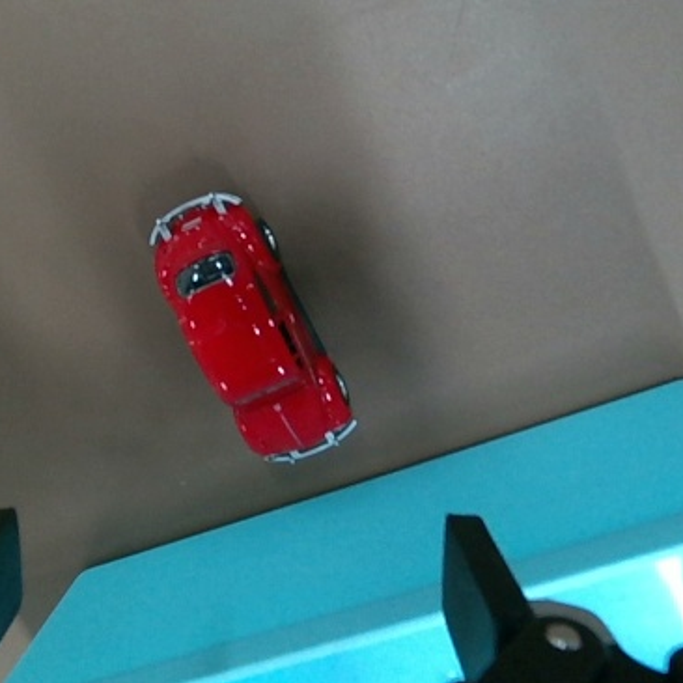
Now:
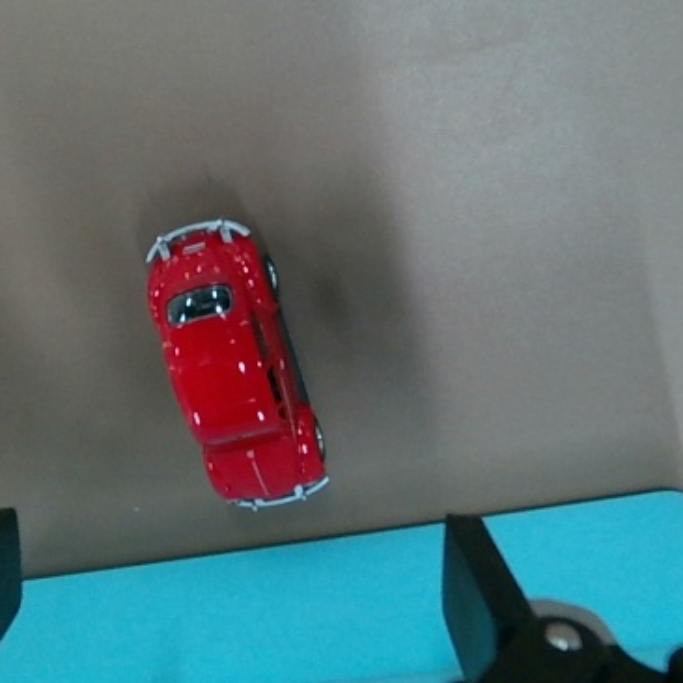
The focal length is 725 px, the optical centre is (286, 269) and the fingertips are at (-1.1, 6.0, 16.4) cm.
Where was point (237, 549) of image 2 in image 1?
[284, 504]
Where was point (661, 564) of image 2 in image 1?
[682, 444]
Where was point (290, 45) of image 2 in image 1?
[247, 18]
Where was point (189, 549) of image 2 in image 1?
[238, 512]
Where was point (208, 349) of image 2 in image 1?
[221, 317]
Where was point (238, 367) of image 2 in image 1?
[253, 330]
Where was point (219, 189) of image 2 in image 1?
[206, 165]
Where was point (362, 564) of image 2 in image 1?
[403, 498]
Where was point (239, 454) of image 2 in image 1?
[267, 410]
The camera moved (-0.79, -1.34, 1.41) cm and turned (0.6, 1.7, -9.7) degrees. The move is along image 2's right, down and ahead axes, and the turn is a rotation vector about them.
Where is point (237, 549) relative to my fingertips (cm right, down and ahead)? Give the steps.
Same point in image 1: (284, 504)
Lens distortion: small
Corrected for the turn = (284, 504) rotated by (-0.6, -1.7, 9.7) degrees = (222, 507)
Disparity in y = 507 - 549 = -42 px
Pixels from centre = 507 - 269 = 238 px
Depth = (focal length × move down - pixels from centre × move ahead) / disparity = (725 × (-1.34) - 238 × 1.41) / (-42) = (-971.5 - 335.58) / (-42) = -1307.08 / (-42) = 31.1 cm
Right of the camera = (x - centre x) × depth / focal length = (237 - 286) × 31.1 / 725 = -2.1 cm
Down from the camera = (y - centre y) × depth / focal length = (549 - 269) × 31.1 / 725 = 12.0 cm
From the fingertips = (right, down, depth) - fingertips = (-2.1, 12.0, 31.1) - (-1.1, 6.0, 16.4) = (-1.0, 6.0, 14.7) cm
Between the fingers? no
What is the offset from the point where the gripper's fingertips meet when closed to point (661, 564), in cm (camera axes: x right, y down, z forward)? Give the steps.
Same point in image 1: (682, 444)
Lens distortion: small
Corrected for the turn = (682, 444) rotated by (-0.6, -1.7, 9.7) degrees = (621, 511)
Disparity in y = 511 - 564 = -53 px
Pixels from centre = 511 - 269 = 242 px
Depth = (focal length × move down - pixels from centre × move ahead) / disparity = (725 × (-1.34) - 242 × 1.41) / (-53) = (-971.5 - 341.22) / (-53) = -1312.72 / (-53) = 24.8 cm
Right of the camera ≈ 13.0 cm
Down from the camera ≈ 10.2 cm
From the fingertips = (right, down, depth) - fingertips = (13.0, 10.2, 24.8) - (-1.1, 6.0, 16.4) = (14.1, 4.2, 8.4) cm
Between the fingers? no
